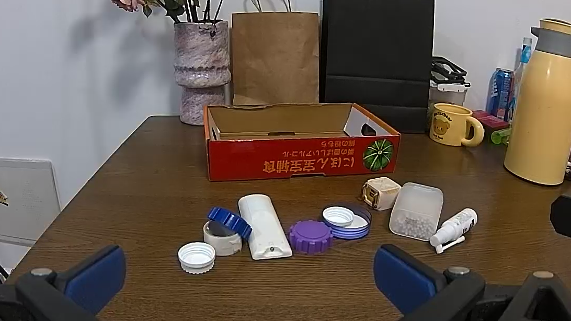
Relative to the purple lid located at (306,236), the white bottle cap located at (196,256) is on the left in the image.
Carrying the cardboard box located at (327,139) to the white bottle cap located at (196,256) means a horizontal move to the left in the frame.
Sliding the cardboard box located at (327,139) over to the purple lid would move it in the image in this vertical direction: down.
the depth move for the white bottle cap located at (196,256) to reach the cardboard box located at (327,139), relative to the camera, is farther
